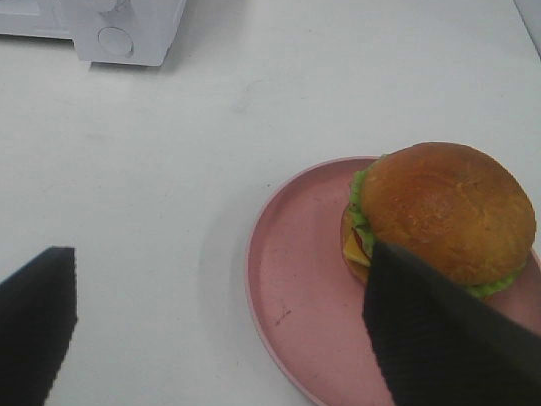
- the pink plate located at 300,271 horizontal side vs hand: right
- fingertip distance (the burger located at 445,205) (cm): 23.3
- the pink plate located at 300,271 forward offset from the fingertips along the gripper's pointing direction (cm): 22.5
